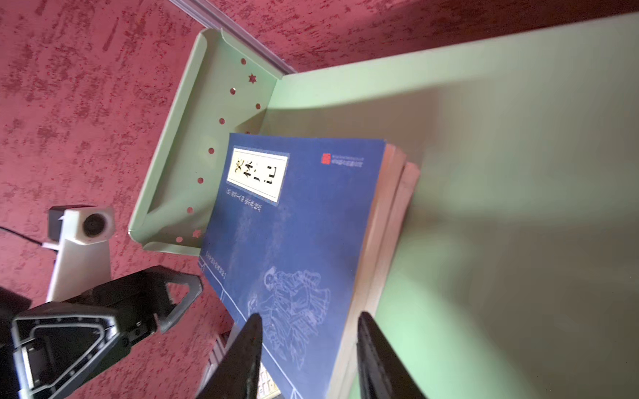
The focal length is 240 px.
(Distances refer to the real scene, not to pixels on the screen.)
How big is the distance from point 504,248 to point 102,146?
2.037 feet

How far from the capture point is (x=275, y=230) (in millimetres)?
159

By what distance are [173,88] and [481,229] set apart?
0.60 m

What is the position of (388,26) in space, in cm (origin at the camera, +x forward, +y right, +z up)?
(37.5, 10.6, 25.0)

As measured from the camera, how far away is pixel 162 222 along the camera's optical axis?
0.23m

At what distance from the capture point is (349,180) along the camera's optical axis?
12.0 centimetres

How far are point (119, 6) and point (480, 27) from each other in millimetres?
601

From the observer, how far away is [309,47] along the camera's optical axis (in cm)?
51.1

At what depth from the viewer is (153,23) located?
0.46 m

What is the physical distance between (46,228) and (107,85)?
27.6cm

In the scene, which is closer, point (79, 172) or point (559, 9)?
point (559, 9)

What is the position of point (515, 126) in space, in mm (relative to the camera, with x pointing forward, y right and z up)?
(106, 82, 29)

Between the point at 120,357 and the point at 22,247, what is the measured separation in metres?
0.41

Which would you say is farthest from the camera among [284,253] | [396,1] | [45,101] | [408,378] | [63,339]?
[45,101]

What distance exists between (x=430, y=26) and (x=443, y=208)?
0.34 metres

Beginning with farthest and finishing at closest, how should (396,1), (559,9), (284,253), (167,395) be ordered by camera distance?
(167,395) → (396,1) → (559,9) → (284,253)

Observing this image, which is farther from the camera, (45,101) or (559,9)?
(45,101)

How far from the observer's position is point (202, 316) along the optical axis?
68.6 centimetres

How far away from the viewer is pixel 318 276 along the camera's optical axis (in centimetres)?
12.4

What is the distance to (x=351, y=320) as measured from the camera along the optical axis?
0.11 meters

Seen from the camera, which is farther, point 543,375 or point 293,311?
point 293,311

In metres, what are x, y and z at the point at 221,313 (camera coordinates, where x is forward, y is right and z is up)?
(0.723, -0.292, -0.314)

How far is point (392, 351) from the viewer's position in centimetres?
7.6
